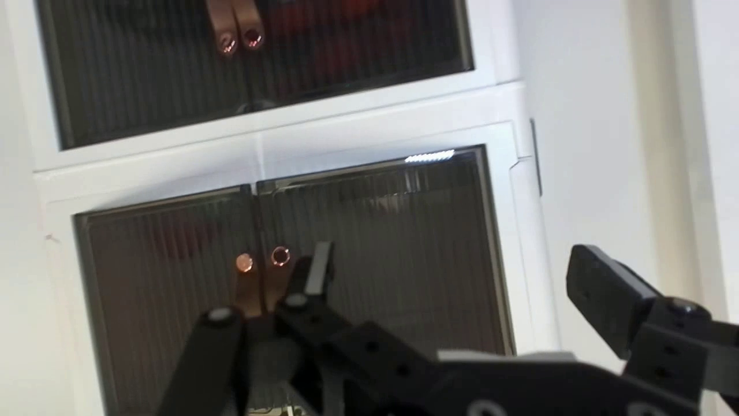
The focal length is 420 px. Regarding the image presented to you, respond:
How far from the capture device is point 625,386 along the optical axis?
80 mm

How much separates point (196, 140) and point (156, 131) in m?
0.041

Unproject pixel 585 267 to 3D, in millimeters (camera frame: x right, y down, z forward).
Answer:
(75, 21, 149)

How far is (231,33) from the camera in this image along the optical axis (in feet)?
1.236

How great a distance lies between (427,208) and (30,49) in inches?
15.53

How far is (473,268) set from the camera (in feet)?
1.170

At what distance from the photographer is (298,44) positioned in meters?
0.368

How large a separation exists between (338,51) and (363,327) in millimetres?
312

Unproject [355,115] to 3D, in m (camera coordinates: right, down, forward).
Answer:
(-0.013, -0.079, 0.356)

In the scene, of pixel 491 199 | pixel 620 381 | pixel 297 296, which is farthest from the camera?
pixel 491 199

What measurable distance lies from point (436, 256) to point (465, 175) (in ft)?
0.239

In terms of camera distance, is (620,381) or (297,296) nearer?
(620,381)

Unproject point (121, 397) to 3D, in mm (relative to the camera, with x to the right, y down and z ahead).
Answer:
(-239, 180, 407)

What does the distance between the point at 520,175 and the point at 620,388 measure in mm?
284

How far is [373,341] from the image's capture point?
0.093 meters

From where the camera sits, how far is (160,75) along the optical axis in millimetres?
388

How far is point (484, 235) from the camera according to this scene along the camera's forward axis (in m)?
0.355

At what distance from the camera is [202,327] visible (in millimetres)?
103

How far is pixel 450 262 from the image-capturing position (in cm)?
35.9

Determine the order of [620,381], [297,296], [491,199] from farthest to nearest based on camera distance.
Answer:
[491,199] → [297,296] → [620,381]

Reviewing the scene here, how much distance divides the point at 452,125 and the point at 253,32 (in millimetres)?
193

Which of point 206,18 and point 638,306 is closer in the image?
point 638,306

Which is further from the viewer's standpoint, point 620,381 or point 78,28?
point 78,28
